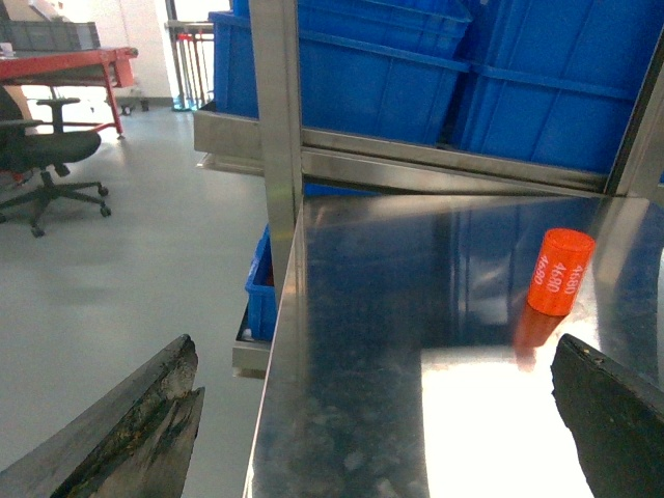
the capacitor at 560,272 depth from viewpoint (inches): 16.6
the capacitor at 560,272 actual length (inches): 3.8
